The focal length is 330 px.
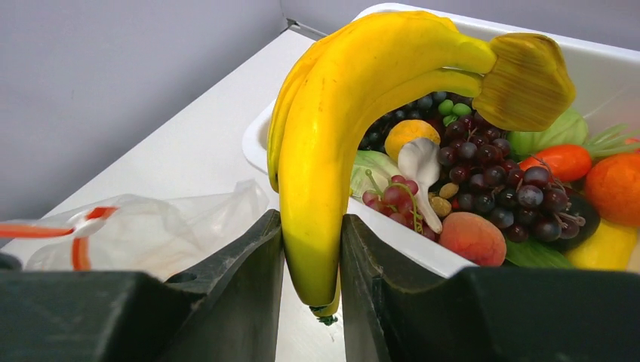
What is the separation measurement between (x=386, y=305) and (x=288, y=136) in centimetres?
8.5

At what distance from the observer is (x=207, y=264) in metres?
0.085

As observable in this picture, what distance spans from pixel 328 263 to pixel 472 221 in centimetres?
23.6

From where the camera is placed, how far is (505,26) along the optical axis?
389 millimetres

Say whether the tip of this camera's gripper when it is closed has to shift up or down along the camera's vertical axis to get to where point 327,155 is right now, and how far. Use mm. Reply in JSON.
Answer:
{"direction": "up", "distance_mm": 28}

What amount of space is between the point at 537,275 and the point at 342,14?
707mm

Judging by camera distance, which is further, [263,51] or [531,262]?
[263,51]

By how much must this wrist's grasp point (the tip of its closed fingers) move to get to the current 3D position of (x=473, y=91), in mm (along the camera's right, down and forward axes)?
(91, -68, 33)

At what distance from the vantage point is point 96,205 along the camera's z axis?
1.794ft

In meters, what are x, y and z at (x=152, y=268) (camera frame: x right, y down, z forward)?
(-0.230, 0.125, 0.452)

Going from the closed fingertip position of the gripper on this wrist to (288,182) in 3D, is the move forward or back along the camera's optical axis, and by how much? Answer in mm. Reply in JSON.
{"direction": "back", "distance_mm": 22}

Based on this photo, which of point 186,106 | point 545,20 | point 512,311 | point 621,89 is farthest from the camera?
point 186,106

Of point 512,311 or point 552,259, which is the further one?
point 552,259

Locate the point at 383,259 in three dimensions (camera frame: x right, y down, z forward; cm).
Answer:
(1.8, 2.2, 8.9)

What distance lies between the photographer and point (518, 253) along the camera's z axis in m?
0.333

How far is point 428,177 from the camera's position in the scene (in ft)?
1.176

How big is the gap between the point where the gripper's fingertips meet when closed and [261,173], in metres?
0.385

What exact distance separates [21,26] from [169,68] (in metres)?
0.213

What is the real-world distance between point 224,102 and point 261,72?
0.101m

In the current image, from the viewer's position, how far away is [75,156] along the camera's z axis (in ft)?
1.928

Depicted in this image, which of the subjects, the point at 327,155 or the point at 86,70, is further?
the point at 86,70

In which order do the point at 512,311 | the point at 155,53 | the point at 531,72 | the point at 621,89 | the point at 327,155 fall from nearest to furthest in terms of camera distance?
the point at 512,311
the point at 327,155
the point at 531,72
the point at 621,89
the point at 155,53

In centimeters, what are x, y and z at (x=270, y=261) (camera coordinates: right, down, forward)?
(-1.6, 2.8, 11.3)

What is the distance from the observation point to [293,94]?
0.149 metres

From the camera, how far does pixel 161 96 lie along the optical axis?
63.9cm

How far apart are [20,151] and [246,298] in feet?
2.146

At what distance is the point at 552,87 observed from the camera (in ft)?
0.532
